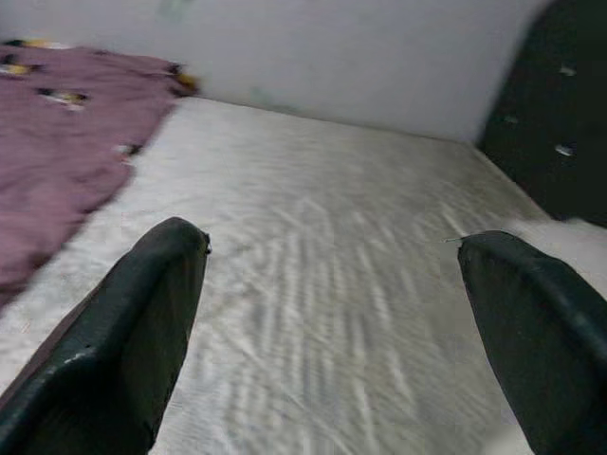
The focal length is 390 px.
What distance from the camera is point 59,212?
64.9 cm

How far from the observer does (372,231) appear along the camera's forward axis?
0.828 metres

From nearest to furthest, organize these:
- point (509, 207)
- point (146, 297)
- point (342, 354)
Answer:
point (146, 297) → point (342, 354) → point (509, 207)

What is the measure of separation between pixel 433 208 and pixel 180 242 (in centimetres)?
95.7

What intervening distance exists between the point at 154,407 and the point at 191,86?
4.483 ft

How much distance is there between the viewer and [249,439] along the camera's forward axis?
42.3cm

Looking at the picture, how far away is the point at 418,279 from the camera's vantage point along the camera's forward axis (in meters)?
0.720

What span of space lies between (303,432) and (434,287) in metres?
0.382

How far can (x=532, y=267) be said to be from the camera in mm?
76

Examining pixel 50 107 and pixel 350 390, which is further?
pixel 50 107

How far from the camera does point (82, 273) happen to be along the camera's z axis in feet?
1.877

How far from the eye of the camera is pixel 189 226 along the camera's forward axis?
0.099 m

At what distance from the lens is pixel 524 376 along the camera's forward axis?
0.077 meters

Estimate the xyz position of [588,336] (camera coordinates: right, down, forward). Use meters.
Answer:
(0.045, 0.018, 0.062)

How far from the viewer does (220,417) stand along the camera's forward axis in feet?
1.431

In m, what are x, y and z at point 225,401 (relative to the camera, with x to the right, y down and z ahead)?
(-0.092, 0.208, 0.452)

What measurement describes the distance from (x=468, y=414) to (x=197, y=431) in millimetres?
337

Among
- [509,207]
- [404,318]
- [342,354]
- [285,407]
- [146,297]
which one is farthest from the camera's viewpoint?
[509,207]

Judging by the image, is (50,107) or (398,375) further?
(50,107)

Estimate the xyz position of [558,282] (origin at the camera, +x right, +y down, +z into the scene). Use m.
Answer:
(0.046, 0.011, 0.071)

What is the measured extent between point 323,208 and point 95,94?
0.733 meters

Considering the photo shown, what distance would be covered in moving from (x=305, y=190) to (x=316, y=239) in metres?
0.195

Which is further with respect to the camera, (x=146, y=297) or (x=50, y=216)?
(x=50, y=216)
